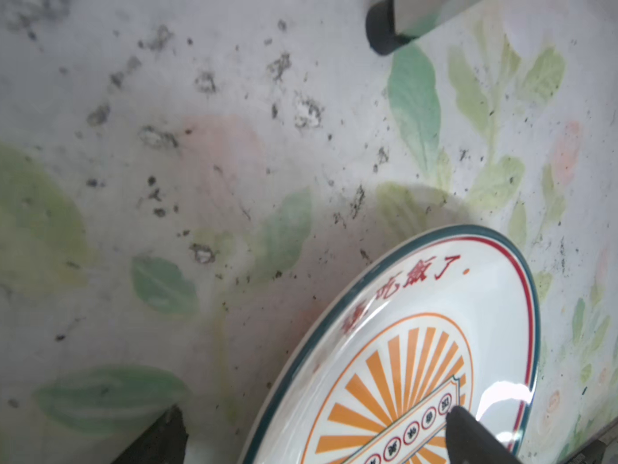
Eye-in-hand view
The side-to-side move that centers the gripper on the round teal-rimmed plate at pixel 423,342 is 0.053 meters right.
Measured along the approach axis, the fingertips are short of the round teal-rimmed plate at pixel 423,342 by 0.054 meters.
